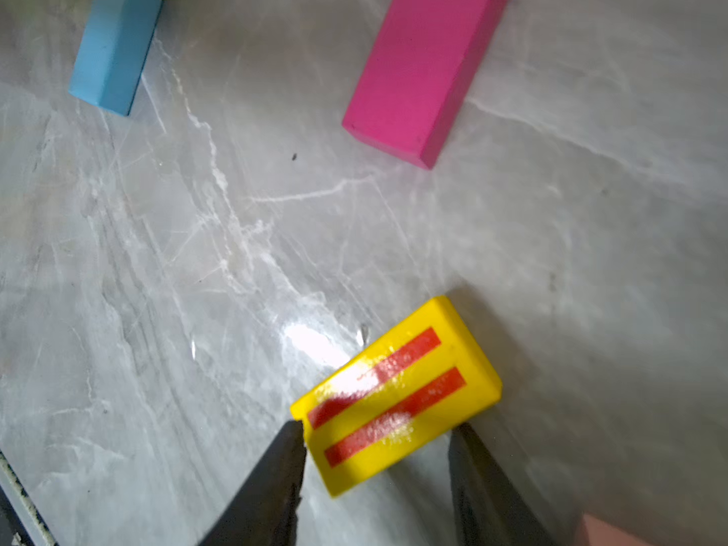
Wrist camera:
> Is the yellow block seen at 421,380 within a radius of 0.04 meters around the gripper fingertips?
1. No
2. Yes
2
